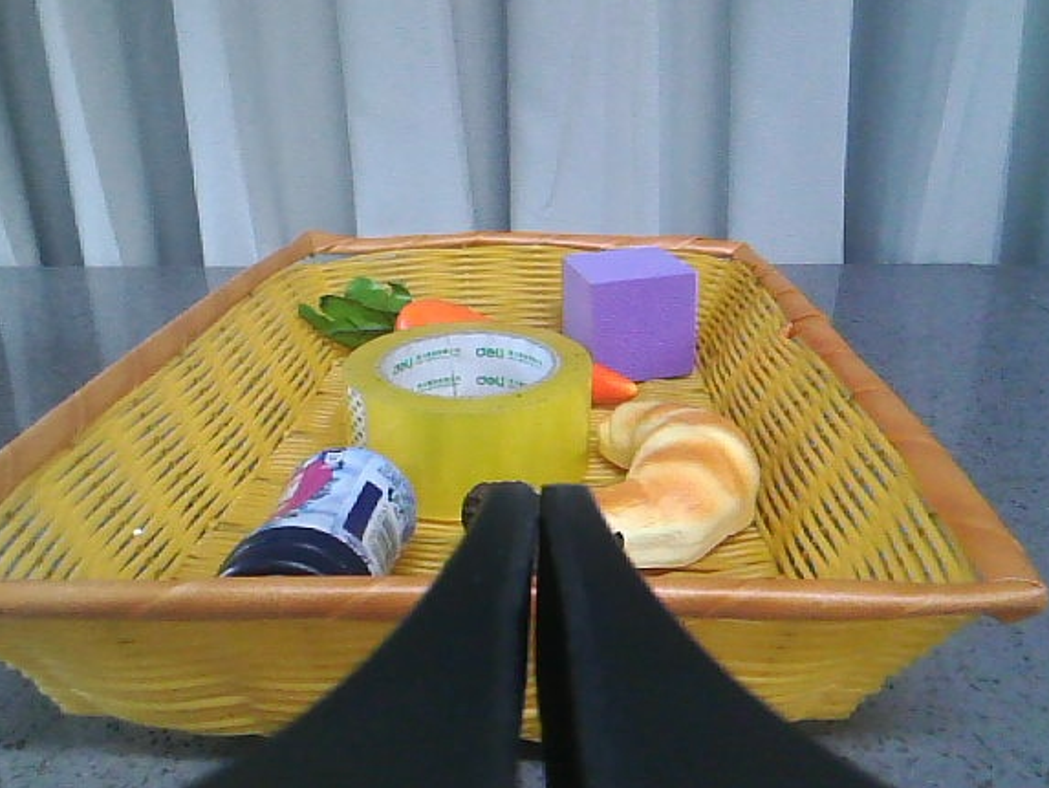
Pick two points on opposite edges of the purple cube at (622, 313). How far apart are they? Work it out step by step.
Real size ≈ 7.4 cm
Edge pixels: (564, 313), (698, 313)
Apparent size = 698 - 564 = 134 px
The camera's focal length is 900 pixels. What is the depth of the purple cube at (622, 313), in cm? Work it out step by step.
Depth = focal length × real size / apparent size = 900 × 7.4 / 134 = 49.7 cm
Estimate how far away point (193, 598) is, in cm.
19.8
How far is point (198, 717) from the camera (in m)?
0.239
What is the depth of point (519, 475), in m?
0.361
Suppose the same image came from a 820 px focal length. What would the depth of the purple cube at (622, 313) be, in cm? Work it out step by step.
Depth = focal length × real size / apparent size = 820 × 7.4 / 134 = 45.3 cm
